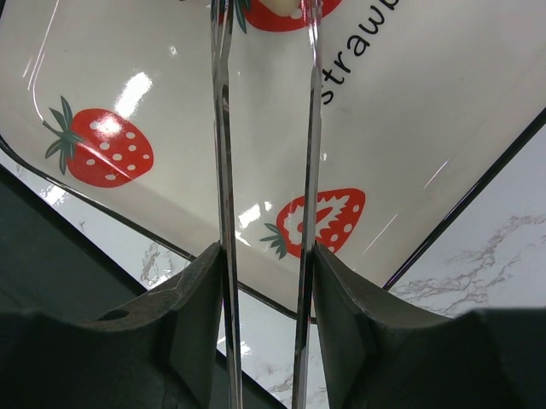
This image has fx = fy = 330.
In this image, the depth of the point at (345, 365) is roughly 80 mm.
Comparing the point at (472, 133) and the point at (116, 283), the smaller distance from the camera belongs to the point at (472, 133).
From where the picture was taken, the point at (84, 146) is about 197 mm away.
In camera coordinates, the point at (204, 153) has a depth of 198 mm.
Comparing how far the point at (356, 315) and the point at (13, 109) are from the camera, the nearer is the point at (356, 315).
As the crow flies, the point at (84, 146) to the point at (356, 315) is 189 mm.
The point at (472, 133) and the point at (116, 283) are 247 mm apart.
